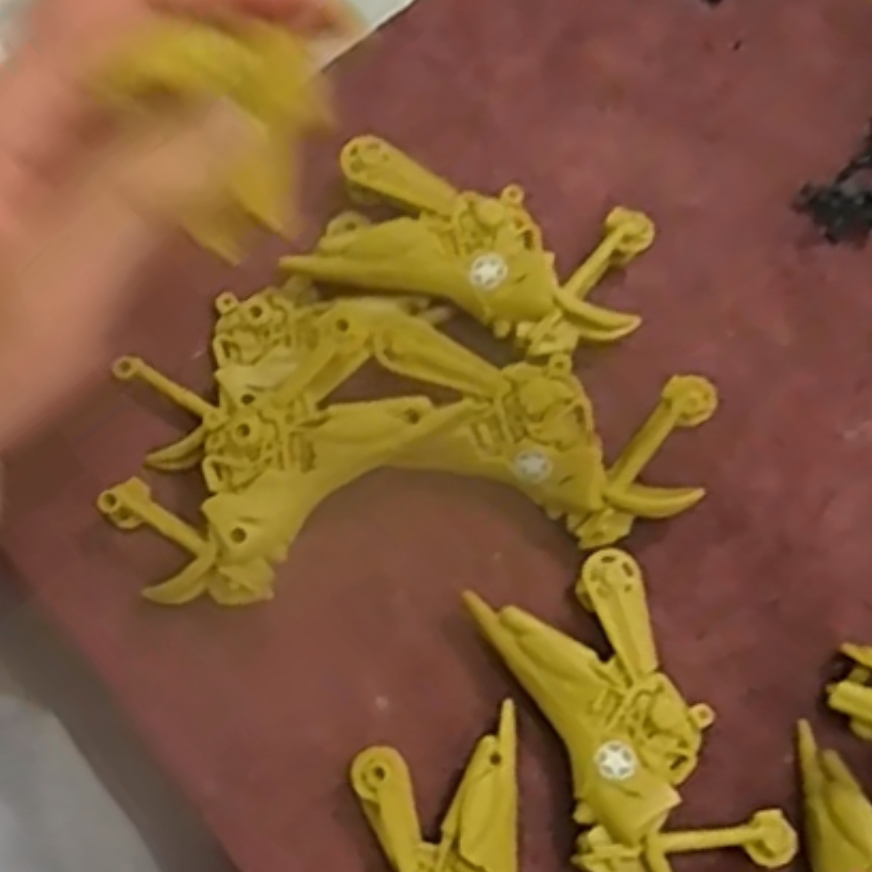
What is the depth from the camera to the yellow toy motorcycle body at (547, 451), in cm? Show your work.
Opposite edges: (381, 358), (709, 419)
True size across the view ≈ 9.8 cm
Size in pixels = √((709 − 381)² + (419 − 358)²) = 334 px
Focal length ≈ 1230 px
Distance = focal length × true size ÷ size in pixels = 1230 × 9.8 ÷ 334 = 36.1 cm
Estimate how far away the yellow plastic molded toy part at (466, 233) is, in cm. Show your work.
Opposite edges: (324, 230), (640, 322)
True size across the view ≈ 10.2 cm
Size in pixels = √((640 − 324)² + (322 − 230)²) = 329 px
Distance = focal length × true size ÷ size in pixels = 1230 × 10.2 ÷ 329 = 38.1 cm
